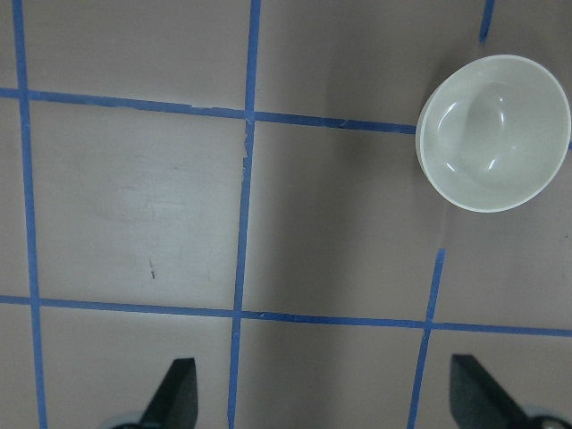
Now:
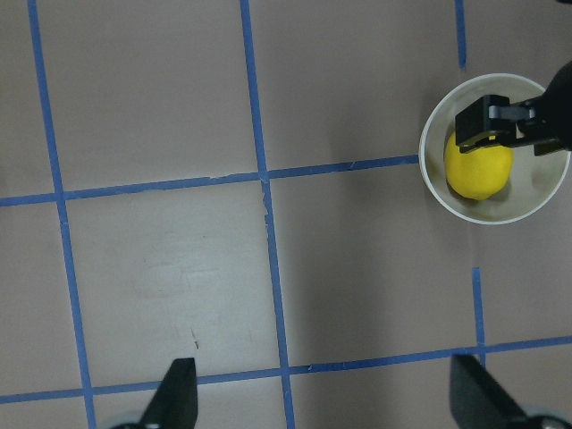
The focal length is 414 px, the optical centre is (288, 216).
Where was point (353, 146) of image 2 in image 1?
[350, 102]
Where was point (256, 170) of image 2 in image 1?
[242, 108]
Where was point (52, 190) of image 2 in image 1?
[15, 86]
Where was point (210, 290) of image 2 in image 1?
[174, 224]
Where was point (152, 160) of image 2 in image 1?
[131, 74]
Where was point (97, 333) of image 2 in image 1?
[51, 246]
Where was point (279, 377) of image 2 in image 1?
[230, 319]
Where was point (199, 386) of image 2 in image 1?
[150, 314]
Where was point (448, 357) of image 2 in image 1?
[395, 327]
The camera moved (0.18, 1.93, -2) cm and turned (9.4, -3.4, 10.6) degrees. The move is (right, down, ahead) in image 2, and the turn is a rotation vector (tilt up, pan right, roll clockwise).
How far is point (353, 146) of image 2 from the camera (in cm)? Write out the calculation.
In image 1: (350, 102)
Lens distortion: small
With the camera's turn undone = (350, 102) rotated by (-9.4, 3.4, -10.6) degrees = (357, 160)
Parallax in y = 160 − 146 = 14 px
Pixels from centre = 160 − 216 = -56 px
Depth = (focal length × move down − pixels from centre × move ahead) / parallax = (414 × 1.93 − (-56) × (-2)) / 14 = (799.02 − 112) / 14 = 687.02 / 14 = 49.1 cm
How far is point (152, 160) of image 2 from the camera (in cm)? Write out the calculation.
In image 1: (131, 74)
Lens distortion: small
With the camera's turn undone = (131, 74) rotated by (-9.4, 3.4, -10.6) degrees = (147, 175)
Parallax in y = 175 − 160 = 15 px
Pixels from centre = 175 − 216 = -41 px
Depth = (focal length × move down − pixels from centre × move ahead) / parallax = (414 × 1.93 − (-41) × (-2)) / 15 = (799.02 − 82) / 15 = 717.02 / 15 = 47.8 cm
